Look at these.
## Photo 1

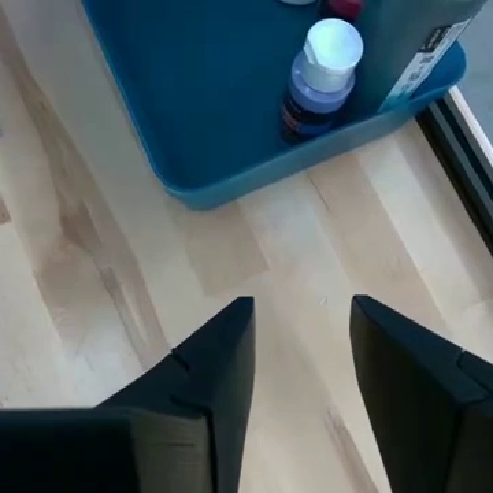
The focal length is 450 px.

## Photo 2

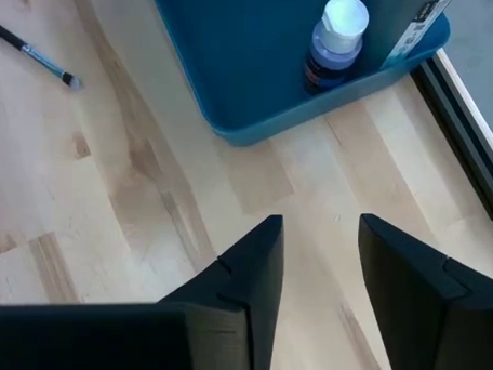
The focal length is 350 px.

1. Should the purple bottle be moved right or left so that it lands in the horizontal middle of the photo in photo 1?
left
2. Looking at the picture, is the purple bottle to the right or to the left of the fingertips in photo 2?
right
